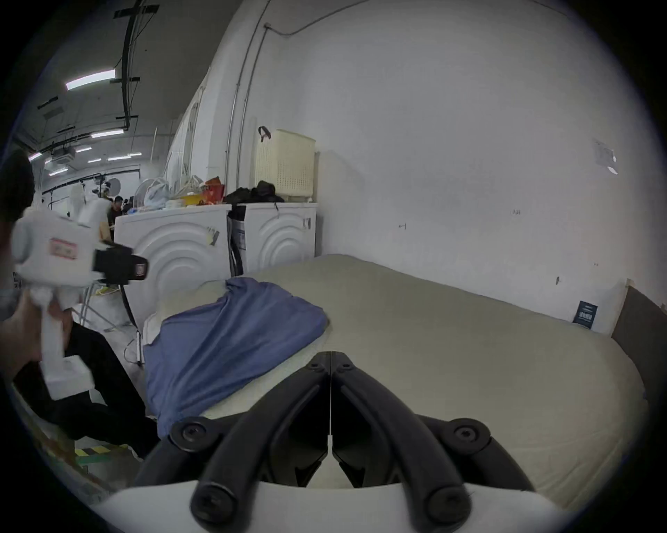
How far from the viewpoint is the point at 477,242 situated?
846 millimetres

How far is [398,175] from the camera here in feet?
3.45

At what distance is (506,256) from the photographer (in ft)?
2.47

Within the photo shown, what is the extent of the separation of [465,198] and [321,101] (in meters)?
1.34

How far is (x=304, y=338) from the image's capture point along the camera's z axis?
18.70 inches

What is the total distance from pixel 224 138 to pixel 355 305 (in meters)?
1.82

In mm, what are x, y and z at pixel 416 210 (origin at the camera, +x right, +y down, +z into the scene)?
(471, -325, 1036)

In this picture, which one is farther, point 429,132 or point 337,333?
point 429,132

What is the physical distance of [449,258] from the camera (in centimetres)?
96.4

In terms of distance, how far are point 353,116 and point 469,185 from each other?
2.983 feet

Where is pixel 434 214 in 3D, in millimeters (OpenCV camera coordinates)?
(554, -287, 974)

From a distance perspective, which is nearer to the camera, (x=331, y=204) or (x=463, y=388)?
(x=463, y=388)

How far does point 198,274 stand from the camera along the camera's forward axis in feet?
2.60

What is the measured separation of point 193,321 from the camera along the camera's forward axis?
1.552 feet

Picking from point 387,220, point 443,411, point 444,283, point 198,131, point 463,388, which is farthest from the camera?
point 198,131

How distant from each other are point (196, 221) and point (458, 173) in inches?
51.81

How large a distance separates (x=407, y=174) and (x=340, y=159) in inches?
20.03

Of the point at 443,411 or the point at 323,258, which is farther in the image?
the point at 323,258

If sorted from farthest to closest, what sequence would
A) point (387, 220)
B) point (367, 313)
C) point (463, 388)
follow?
point (387, 220)
point (367, 313)
point (463, 388)

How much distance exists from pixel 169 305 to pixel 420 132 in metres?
1.48

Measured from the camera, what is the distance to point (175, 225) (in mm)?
657

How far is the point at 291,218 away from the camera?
1.18 metres

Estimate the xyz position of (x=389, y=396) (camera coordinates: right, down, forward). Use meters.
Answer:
(0.022, 0.051, 0.064)
